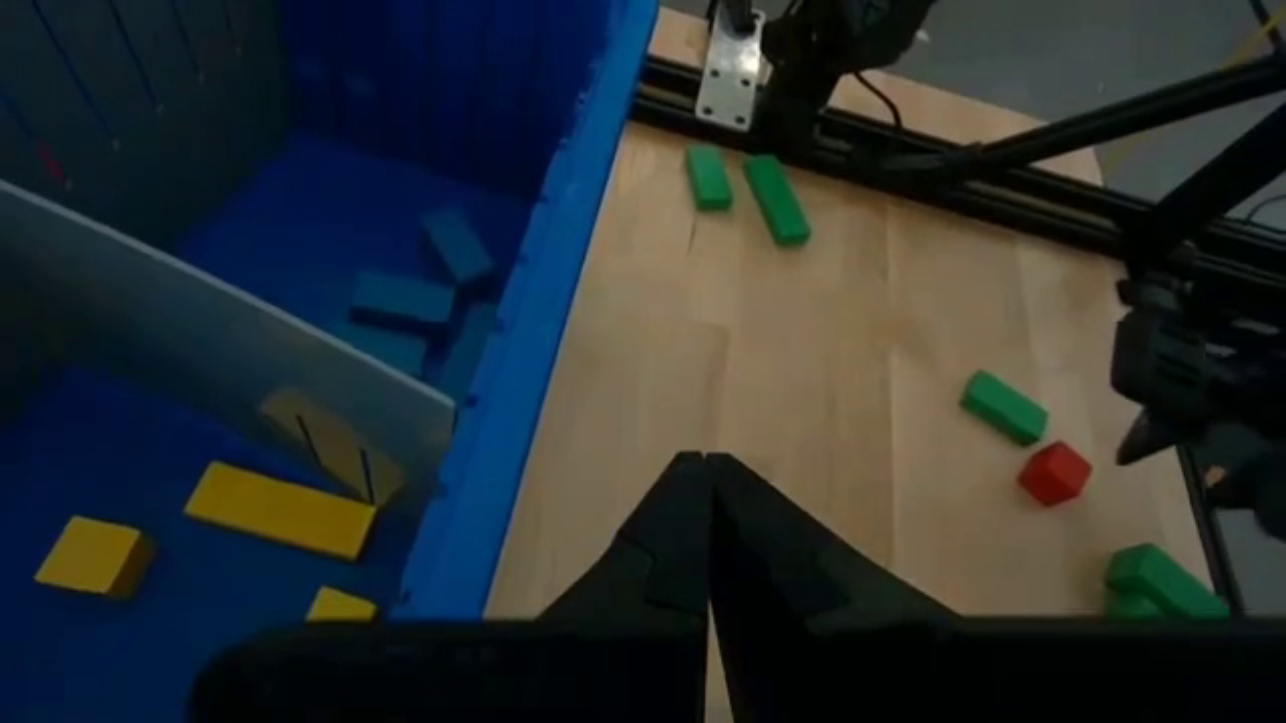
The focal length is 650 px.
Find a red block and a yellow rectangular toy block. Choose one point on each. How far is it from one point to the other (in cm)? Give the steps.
Red block: at (1055, 472), depth ≈ 45.2 cm
Yellow rectangular toy block: at (101, 555), depth ≈ 30.1 cm
Gap across the image ≈ 54.2 cm
Depth gap = 45.2 - 30.1 = 15.1 cm
Distance = sqrt(gap across the image^2 + depth gap^2) = sqrt(54.2^2 + 15.1^2) = 56.3 cm
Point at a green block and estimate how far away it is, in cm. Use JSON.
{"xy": [766, 173], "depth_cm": 56.9}
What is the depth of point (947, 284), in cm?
56.2
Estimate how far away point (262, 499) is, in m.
0.343
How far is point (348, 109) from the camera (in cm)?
45.2
